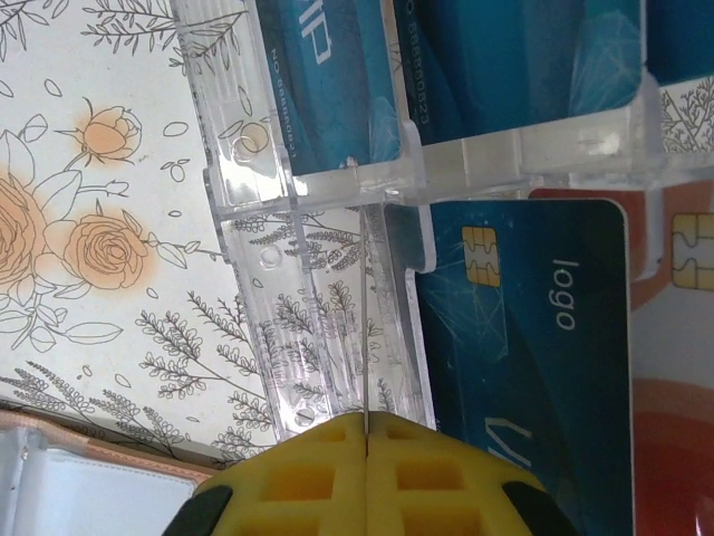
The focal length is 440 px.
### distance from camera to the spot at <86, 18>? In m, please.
0.132m

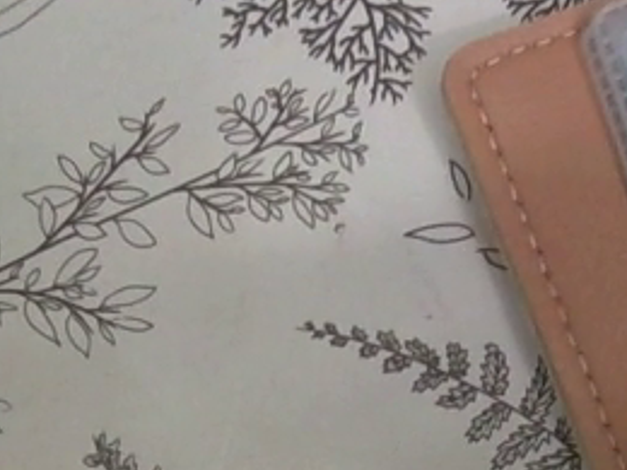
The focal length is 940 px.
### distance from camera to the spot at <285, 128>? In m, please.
0.116m

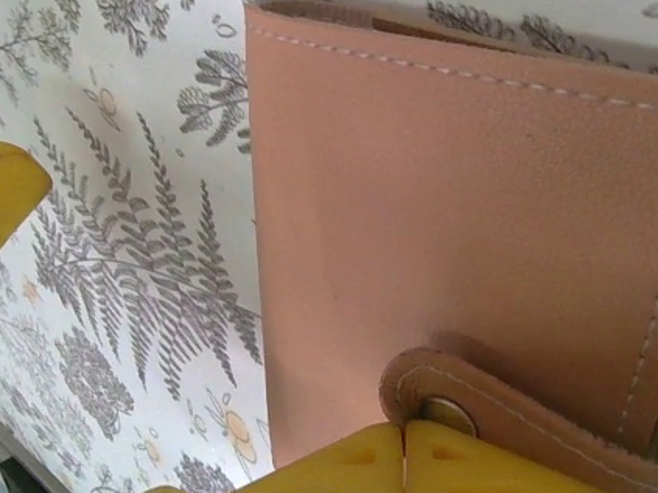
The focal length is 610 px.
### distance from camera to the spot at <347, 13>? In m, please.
0.099m

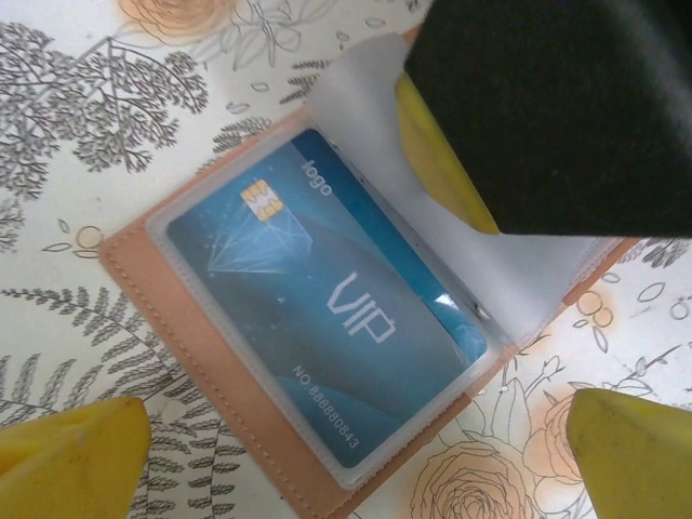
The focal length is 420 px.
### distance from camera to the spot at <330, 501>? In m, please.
0.119m

